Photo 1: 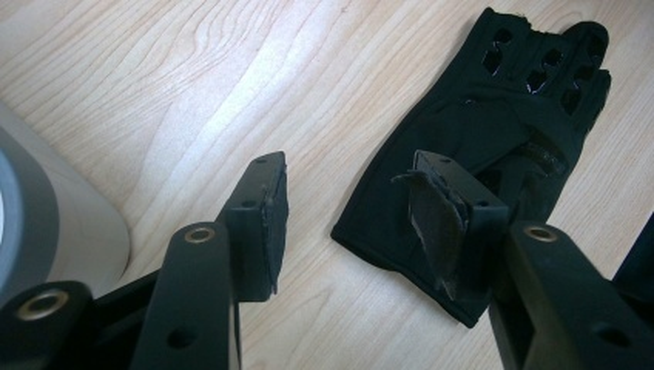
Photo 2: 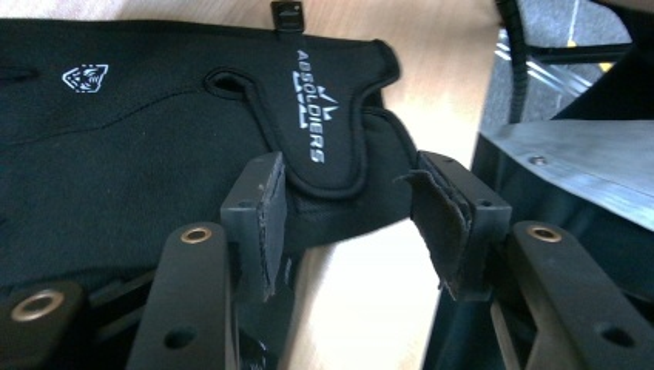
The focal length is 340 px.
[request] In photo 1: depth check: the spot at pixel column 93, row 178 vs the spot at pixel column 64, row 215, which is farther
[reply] The spot at pixel column 93, row 178
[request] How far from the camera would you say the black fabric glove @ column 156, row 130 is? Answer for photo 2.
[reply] ~123 mm
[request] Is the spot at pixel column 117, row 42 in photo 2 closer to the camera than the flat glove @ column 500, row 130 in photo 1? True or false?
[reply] True
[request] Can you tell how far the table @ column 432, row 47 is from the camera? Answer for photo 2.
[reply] ~176 mm
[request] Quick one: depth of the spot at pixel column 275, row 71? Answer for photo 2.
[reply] ~140 mm
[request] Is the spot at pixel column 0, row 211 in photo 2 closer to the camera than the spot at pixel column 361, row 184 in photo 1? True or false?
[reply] True
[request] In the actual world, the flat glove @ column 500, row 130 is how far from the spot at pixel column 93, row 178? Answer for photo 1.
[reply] ~226 mm
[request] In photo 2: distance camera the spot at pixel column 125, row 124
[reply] ~117 mm
